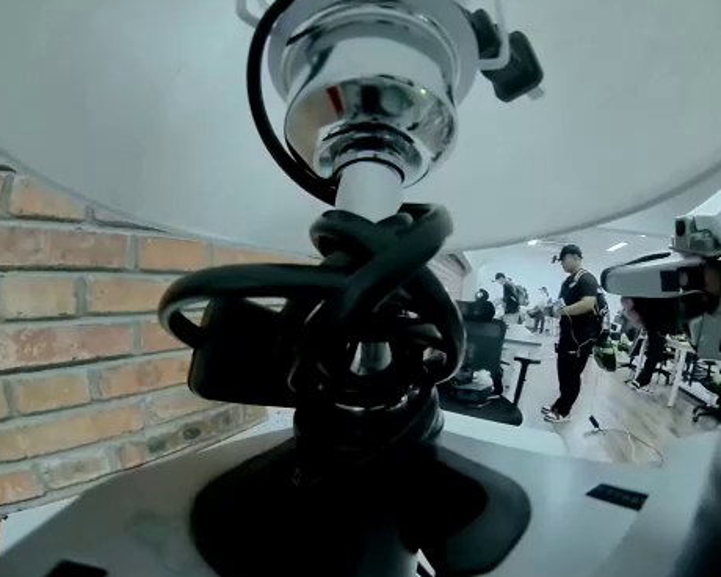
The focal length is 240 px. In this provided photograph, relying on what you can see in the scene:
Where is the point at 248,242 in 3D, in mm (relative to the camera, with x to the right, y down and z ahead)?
(-200, -86, 398)

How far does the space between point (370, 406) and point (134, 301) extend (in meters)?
0.344

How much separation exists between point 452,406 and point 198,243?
130.5cm

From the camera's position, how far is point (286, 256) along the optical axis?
1.588ft

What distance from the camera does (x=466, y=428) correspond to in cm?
43.7

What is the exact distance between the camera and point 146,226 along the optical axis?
251 mm

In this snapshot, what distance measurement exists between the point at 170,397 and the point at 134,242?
0.763 ft

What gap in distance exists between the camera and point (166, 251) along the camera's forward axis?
0.279m

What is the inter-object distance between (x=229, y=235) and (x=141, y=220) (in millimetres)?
142

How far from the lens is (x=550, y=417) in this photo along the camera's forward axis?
1.616 meters

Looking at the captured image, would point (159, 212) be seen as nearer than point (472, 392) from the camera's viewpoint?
Yes

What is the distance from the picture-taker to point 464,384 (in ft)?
4.233

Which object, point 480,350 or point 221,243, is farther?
point 480,350

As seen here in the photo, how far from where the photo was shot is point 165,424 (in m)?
0.262

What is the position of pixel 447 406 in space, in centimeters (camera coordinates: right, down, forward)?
(47.4, 62.8, 114.1)

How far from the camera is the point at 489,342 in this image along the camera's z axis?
1486mm

